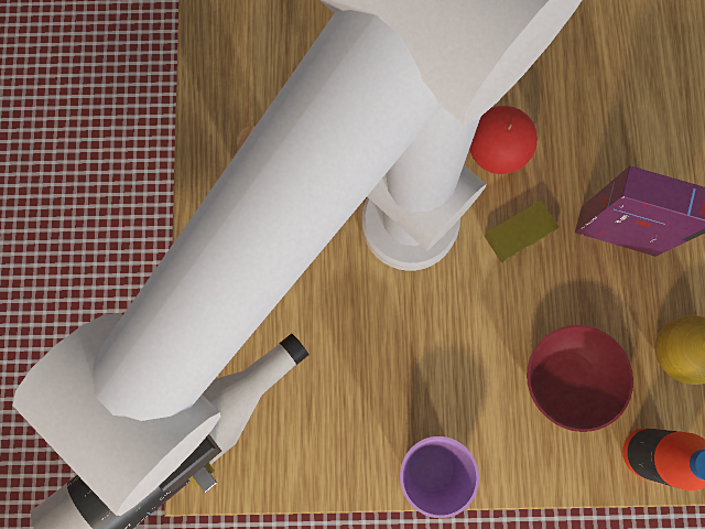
**Question:** Guess how far the bowl located at [579, 378] is from the lens. Use m.
**Answer:** 0.848 meters

**Question:** Guess how far the cup located at [440, 477] is from the lens. Use m.
**Answer:** 0.828 meters

**Question:** Guess how far the box located at [644, 212] is from the lens. Use m.
**Answer:** 0.746 meters

**Question:** Guess how far point [252, 338] is from the lens. Use m.
**Answer:** 0.865 meters

**Question:** Guess how far the block located at [521, 231] is from the lens. Use m.
**Answer:** 0.863 meters

